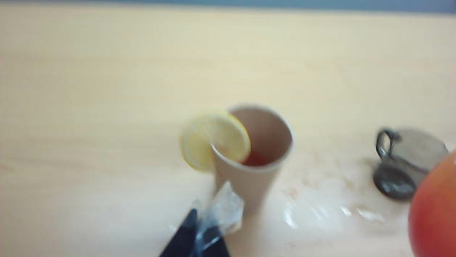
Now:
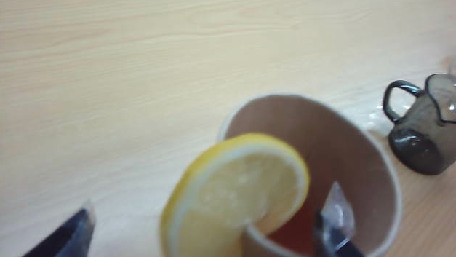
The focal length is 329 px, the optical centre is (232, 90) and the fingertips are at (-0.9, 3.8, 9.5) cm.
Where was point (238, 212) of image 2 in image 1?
[209, 138]
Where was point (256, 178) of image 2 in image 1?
[219, 128]
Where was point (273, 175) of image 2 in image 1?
[228, 130]
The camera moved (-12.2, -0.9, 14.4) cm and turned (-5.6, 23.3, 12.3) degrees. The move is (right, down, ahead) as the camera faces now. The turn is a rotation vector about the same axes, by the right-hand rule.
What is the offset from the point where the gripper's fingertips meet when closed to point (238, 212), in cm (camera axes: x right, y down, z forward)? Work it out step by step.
In image 1: (209, 138)
Lens distortion: small
With the camera's turn undone = (209, 138) rotated by (5.6, -23.3, -12.3) degrees = (73, 129)
Parallax in x = 73 − 238 = -165 px
Pixels from centre = 73 − 232 = -159 px
Depth = (focal length × move right − pixels from centre × move ahead) ÷ parallax = (329 × (-12.2) − (-159) × 14.4) ÷ (-165) = (-4013.8 − (-2289.6)) ÷ (-165) = -1724.2 ÷ (-165) = 10.4 cm
Right of the camera = (x − centre x) × depth ÷ focal length = (238 − 232) × 10.4 ÷ 329 = 0.2 cm
Down from the camera = (y − centre y) × depth ÷ focal length = (212 − 90) × 10.4 ÷ 329 = 3.9 cm
Offset = (right, down, depth) − fingertips = (0.2, 3.9, 10.4) − (-0.9, 3.8, 9.5) = (1.1, 0.1, 0.9) cm
Would closing now pinch that exact spot? maybe
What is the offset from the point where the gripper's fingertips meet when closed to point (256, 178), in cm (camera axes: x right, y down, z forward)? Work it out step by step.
In image 1: (219, 128)
Lens distortion: small
With the camera's turn undone = (219, 128) rotated by (5.6, -23.3, -12.3) degrees = (82, 115)
Parallax in x = 82 − 256 = -174 px
Pixels from centre = 82 − 232 = -150 px
Depth = (focal length × move right − pixels from centre × move ahead) ÷ parallax = (329 × (-12.2) − (-150) × 14.4) ÷ (-174) = (-4013.8 − (-2160)) ÷ (-174) = -1853.8 ÷ (-174) = 10.7 cm
Right of the camera = (x − centre x) × depth ÷ focal length = (256 − 232) × 10.7 ÷ 329 = 0.8 cm
Down from the camera = (y − centre y) × depth ÷ focal length = (178 − 90) × 10.7 ÷ 329 = 2.9 cm
Offset = (right, down, depth) − fingertips = (0.8, 2.9, 10.7) − (-0.9, 3.8, 9.5) = (1.7, -0.9, 1.2) cm
Would closing now pinch that exact spot? maybe
